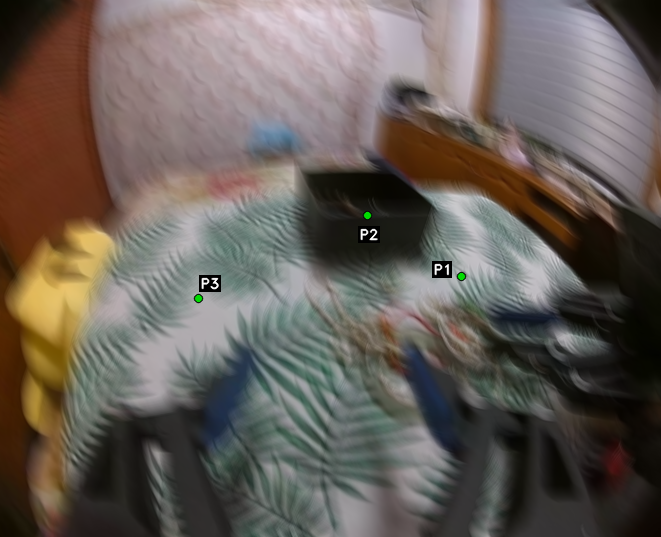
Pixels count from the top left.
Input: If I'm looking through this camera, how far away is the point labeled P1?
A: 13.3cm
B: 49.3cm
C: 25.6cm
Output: C
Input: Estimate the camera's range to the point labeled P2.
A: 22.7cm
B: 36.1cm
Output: A
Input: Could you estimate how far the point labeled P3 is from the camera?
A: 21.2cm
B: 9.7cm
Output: A
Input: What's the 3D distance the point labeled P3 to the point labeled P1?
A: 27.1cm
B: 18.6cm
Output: A
